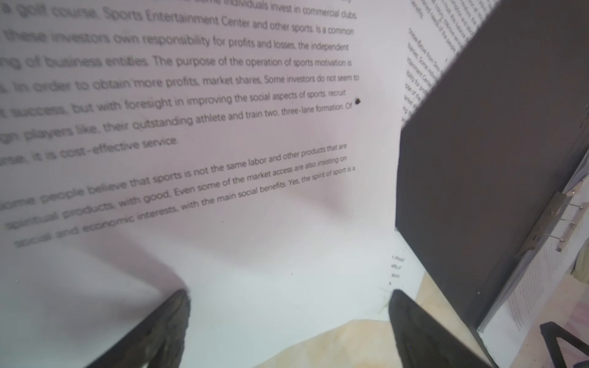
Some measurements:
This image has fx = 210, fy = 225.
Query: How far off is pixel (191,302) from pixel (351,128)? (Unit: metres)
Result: 0.11 m
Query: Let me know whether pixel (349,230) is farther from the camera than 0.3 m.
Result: no
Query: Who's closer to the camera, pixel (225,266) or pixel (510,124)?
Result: pixel (225,266)
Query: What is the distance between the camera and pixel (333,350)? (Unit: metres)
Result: 0.15 m
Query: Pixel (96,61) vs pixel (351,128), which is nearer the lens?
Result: pixel (96,61)
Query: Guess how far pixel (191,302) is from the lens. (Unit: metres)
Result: 0.10 m
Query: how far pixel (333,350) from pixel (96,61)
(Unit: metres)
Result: 0.20 m
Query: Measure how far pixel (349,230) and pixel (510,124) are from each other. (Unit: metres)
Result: 0.18 m
